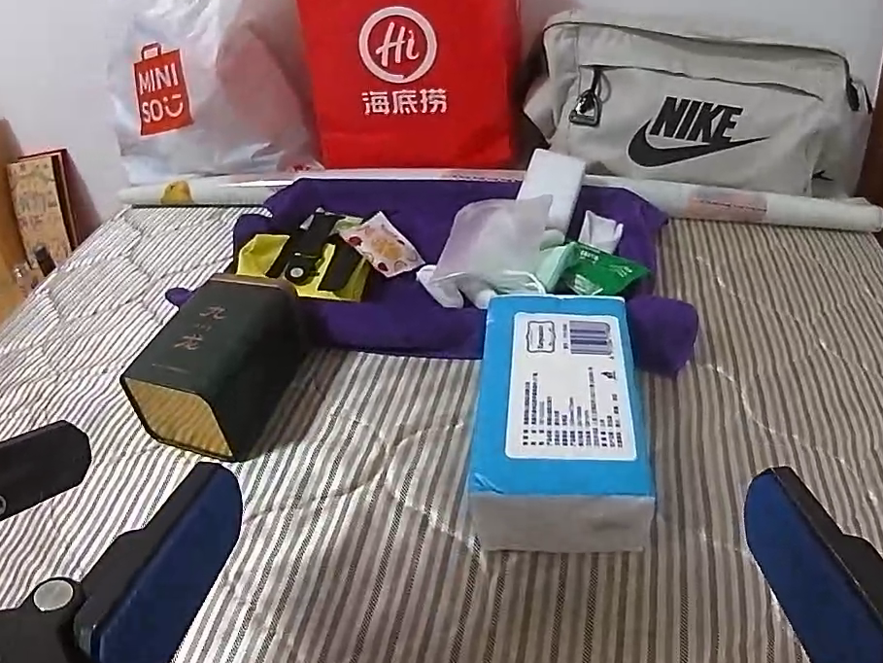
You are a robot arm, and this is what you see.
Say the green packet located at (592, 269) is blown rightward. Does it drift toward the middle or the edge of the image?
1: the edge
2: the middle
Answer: 1
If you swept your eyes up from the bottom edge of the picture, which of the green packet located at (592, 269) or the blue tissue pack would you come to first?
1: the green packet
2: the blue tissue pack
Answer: 2
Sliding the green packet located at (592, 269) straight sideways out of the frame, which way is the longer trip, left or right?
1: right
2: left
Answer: 2
